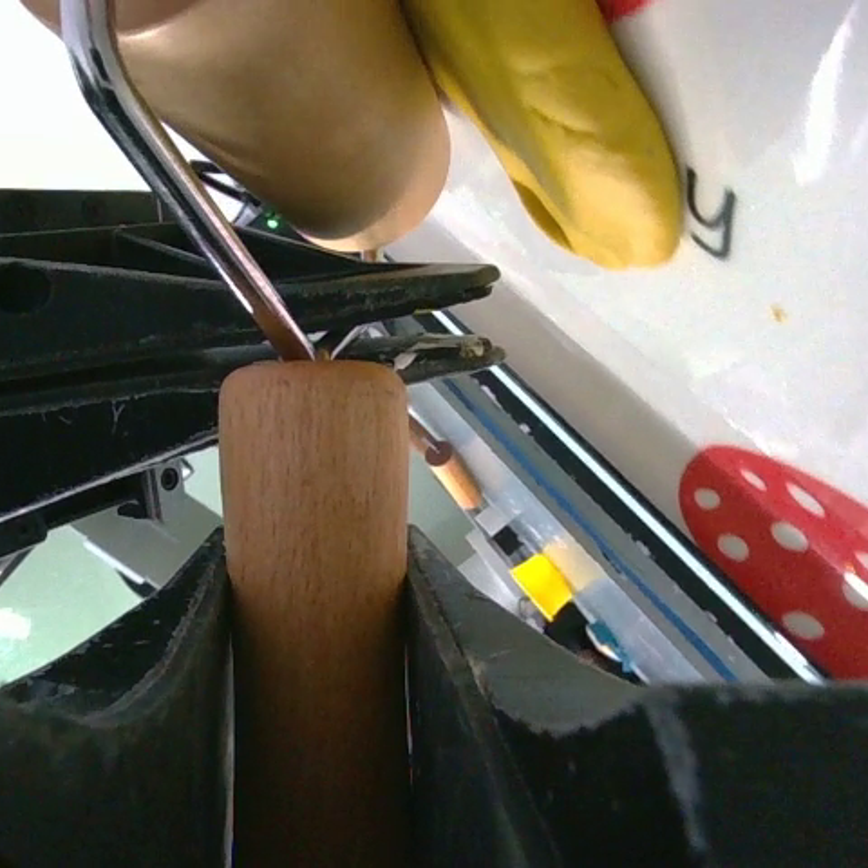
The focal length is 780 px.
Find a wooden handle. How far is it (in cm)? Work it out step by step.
Location: (315, 415)
Endpoints: (235, 614), (400, 614)
Span in pixels = 400 − 235 = 165 px
Physical span ≈ 2.3 cm
Depth = focal length × physical span / span in pixels = 780 × 2.3 / 165 = 10.9 cm
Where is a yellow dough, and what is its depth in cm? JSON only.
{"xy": [523, 58], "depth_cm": 9.8}
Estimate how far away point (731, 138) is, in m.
0.093
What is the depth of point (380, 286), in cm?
13.6
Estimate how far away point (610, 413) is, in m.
0.197
